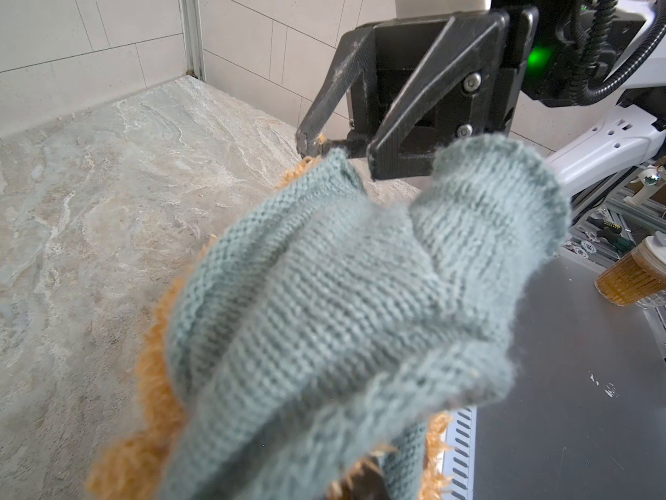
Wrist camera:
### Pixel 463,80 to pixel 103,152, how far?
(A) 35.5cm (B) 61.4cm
B

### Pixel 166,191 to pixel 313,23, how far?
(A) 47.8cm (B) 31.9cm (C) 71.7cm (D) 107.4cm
A

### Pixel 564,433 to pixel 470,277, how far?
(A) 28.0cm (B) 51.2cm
B

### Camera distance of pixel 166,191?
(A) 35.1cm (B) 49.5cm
B

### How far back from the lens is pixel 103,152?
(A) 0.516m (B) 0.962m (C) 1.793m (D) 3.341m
A

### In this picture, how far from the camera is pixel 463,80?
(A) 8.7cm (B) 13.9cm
B

